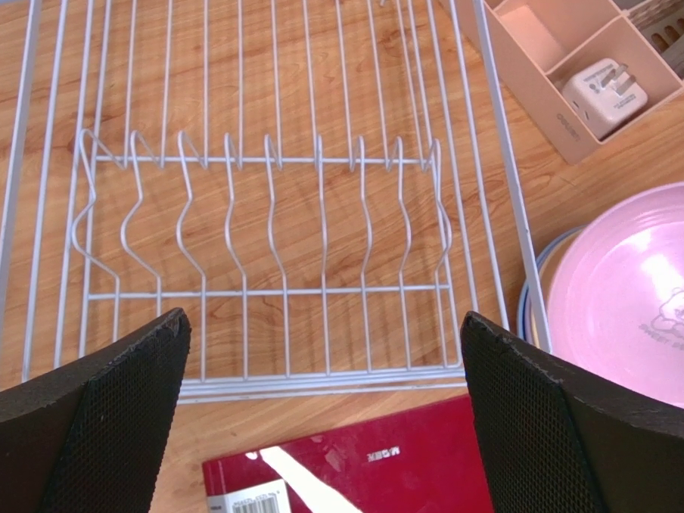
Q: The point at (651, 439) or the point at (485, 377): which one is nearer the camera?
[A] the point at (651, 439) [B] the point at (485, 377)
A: [A]
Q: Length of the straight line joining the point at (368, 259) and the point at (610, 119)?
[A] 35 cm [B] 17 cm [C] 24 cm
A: [C]
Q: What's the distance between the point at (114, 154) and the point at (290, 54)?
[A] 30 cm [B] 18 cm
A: [B]
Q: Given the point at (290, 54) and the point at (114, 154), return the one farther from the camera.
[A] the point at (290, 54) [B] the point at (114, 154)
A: [A]
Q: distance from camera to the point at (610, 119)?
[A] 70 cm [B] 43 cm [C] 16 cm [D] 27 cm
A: [B]
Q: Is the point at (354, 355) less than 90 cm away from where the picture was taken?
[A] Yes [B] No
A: [A]
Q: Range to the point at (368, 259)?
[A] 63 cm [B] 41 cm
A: [B]
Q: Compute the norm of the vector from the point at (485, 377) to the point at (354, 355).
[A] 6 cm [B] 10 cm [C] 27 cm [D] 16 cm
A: [C]
